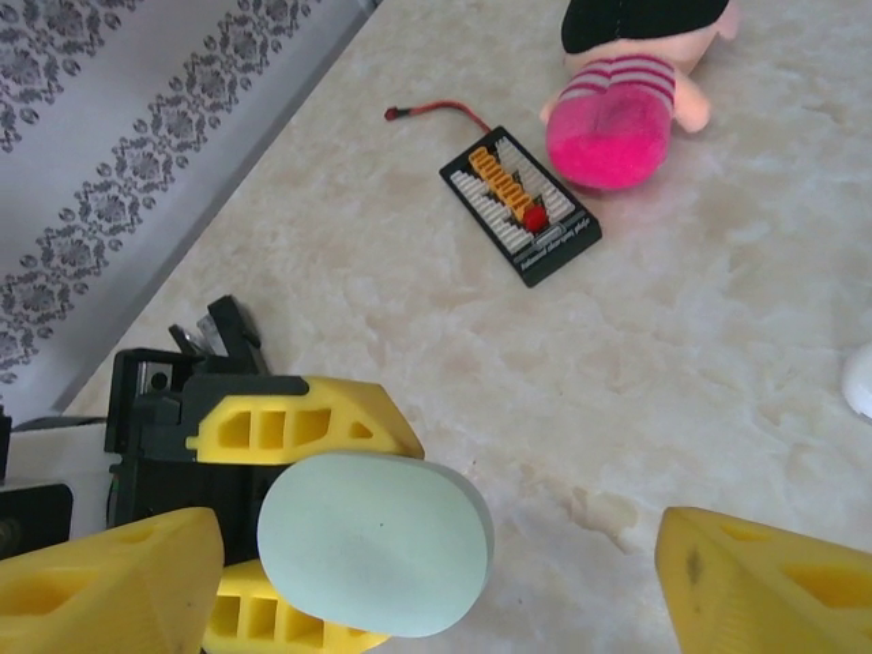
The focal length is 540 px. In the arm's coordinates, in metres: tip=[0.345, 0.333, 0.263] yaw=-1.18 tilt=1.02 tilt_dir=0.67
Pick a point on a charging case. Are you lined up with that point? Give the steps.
Charging case: at (375, 545)
Going straight down, the gripper lands at: (505, 558)
Offset right in the picture ≈ -0.028 m
Offset up in the picture ≈ 0.003 m
Picture right, in the arm's axes = (cos(yaw), sin(yaw)) = (cos(-1.18), sin(-1.18)) = (0.381, -0.925)
Picture up, in the arm's axes = (-sin(yaw), cos(yaw)) = (0.925, 0.381)
Move = offset right × picture right + offset up × picture up = -0.028 × (0.381, -0.925) + 0.003 × (0.925, 0.381) = (-0.008, 0.027) m
New position = tip + move = (0.345, 0.333) + (-0.008, 0.027) = (0.337, 0.360) m
Distance to move = √((-0.008)² + 0.027²) = 0.028 m
Lined up (within 0.02 m)? 0.028 ≥ 0.02, so no
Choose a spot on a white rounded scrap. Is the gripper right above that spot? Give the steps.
White rounded scrap: at (860, 383)
Going straight down, the gripper lands at: (505, 558)
Offset right in the picture ≈ 0.137 m
Offset up in the picture ≈ 0.095 m
Picture right, in the arm's axes = (cos(yaw), sin(yaw)) = (cos(-1.18), sin(-1.18)) = (0.381, -0.925)
Picture up, in the arm's axes = (-sin(yaw), cos(yaw)) = (0.925, 0.381)
Move = offset right × picture right + offset up × picture up = 0.137 × (0.381, -0.925) + 0.095 × (0.925, 0.381) = (0.140, -0.091) m
New position = tip + move = (0.345, 0.333) + (0.140, -0.091) = (0.485, 0.242) m
Distance to move = √(0.140² + (-0.091)²) = 0.167 m
Lined up (within 0.02 m)? 0.167 ≥ 0.02, so no
